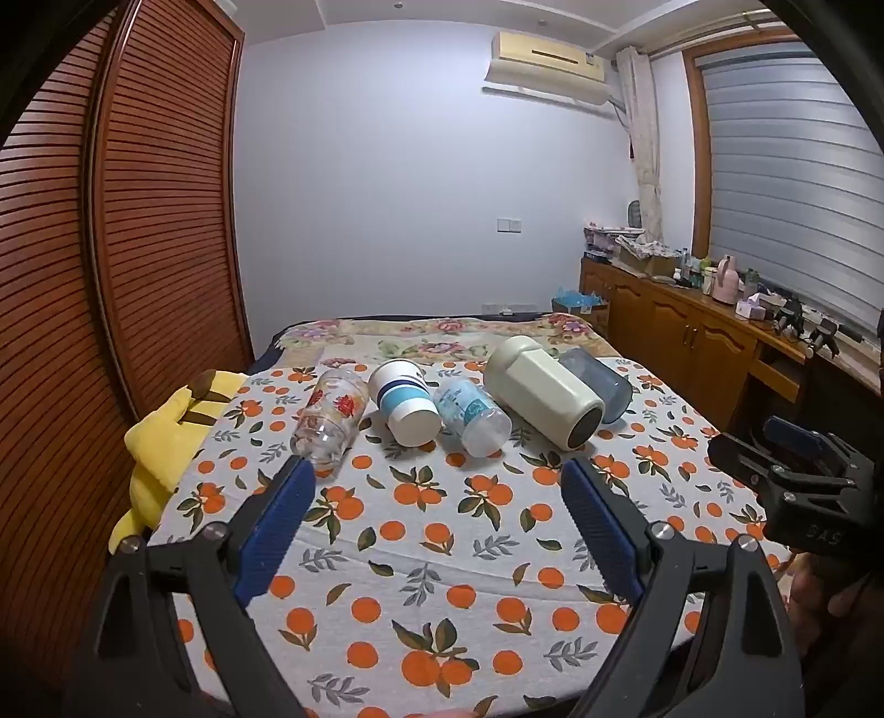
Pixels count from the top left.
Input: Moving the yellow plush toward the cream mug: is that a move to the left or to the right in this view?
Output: Right.
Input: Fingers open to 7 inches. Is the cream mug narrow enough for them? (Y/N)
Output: Y.
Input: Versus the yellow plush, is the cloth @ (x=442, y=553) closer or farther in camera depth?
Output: Closer.
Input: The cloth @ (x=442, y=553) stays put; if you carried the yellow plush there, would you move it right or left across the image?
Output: Right.
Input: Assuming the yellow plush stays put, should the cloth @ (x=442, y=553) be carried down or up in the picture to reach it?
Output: Up.
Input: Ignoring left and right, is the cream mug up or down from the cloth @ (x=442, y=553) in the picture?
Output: Up.
